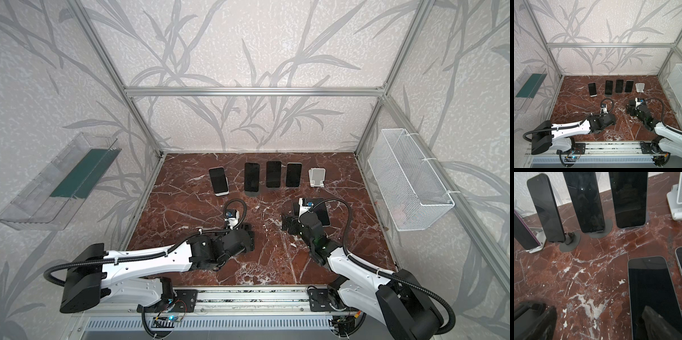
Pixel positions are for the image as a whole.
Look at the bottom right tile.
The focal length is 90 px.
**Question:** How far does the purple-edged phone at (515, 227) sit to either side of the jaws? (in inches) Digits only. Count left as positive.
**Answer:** 10.7

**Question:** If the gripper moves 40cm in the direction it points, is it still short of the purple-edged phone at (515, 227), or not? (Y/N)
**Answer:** N

